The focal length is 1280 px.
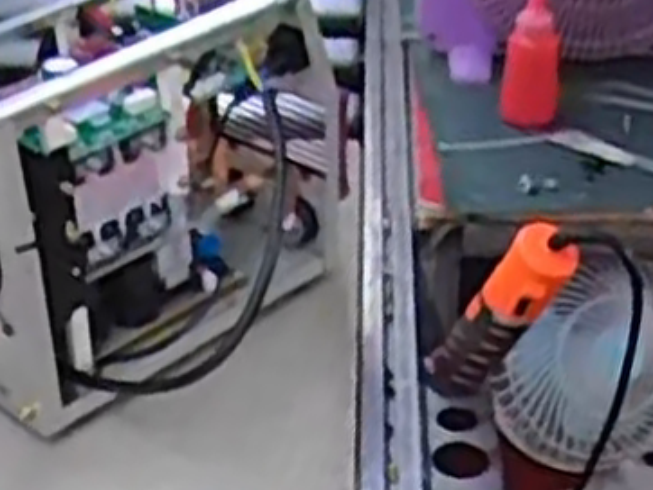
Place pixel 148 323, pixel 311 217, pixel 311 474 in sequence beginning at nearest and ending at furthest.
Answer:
pixel 311 474, pixel 148 323, pixel 311 217

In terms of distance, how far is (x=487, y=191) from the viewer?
1090 mm

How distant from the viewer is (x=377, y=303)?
3.322 feet

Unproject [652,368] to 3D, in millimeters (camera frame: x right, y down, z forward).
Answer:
(306, 117, 1211)

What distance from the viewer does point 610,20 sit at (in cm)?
120.7

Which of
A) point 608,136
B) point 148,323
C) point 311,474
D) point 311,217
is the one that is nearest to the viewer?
point 311,474

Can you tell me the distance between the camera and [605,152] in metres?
1.157

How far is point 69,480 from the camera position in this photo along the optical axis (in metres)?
0.820

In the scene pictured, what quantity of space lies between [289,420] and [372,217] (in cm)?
32.3

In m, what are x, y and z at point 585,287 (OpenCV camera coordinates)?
(0.226, 0.037, 1.129)

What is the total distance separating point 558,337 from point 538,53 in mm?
255

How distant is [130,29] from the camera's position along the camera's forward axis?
3.068ft

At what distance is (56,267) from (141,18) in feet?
0.719

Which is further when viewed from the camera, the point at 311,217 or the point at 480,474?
the point at 311,217

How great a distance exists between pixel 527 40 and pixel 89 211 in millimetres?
497

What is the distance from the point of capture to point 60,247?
0.816m

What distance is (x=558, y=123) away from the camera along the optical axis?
1.201 m

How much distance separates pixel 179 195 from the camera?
2.977 feet

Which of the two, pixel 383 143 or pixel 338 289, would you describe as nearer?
pixel 338 289

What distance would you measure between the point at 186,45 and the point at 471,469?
0.346 metres

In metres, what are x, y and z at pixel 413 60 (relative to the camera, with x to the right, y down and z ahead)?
(0.089, -0.189, 1.337)

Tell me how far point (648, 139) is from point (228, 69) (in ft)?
1.402

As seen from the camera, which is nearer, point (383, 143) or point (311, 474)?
point (311, 474)
